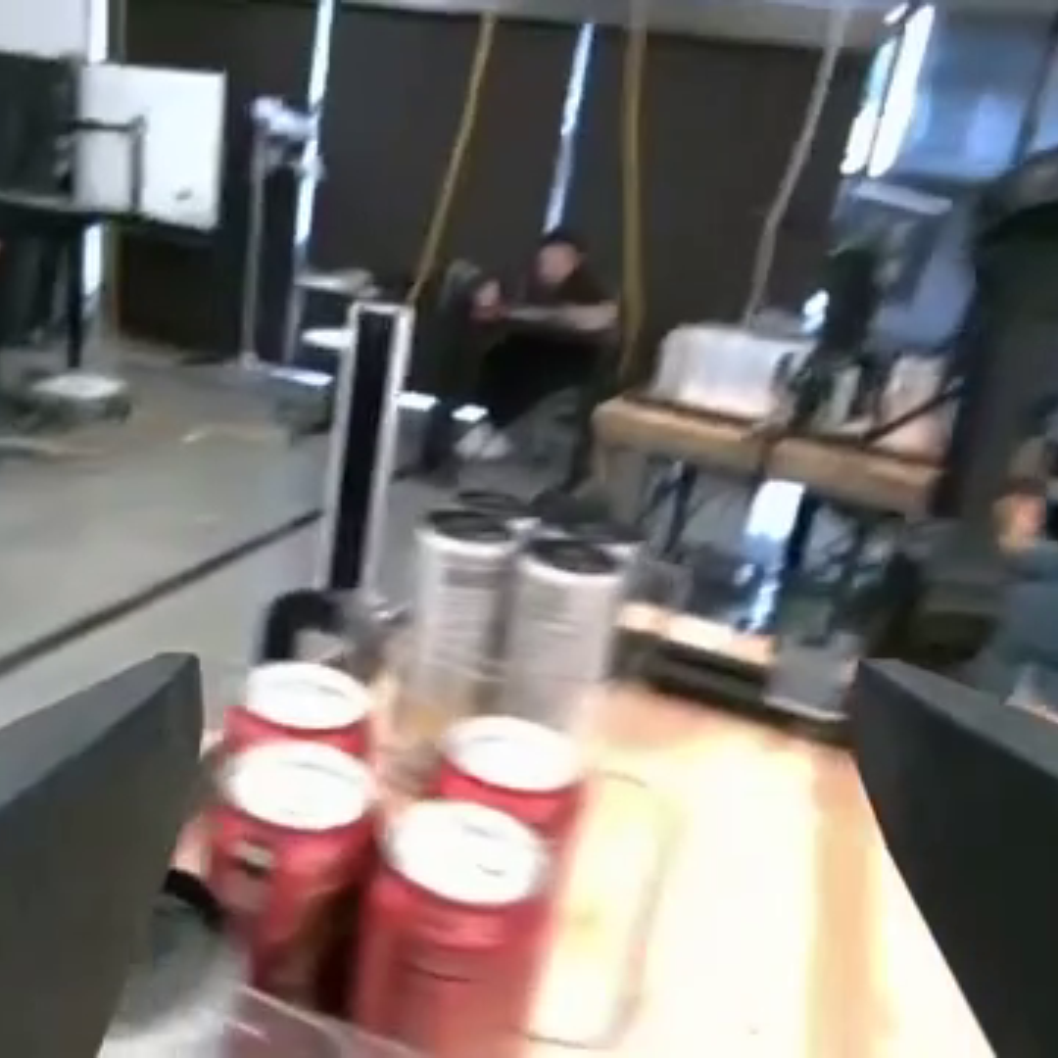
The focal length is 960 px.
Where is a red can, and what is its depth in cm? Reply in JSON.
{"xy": [451, 941], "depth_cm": 30.1}
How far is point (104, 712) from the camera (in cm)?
8.8
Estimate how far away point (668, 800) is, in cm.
59.1
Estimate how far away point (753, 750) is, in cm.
66.8
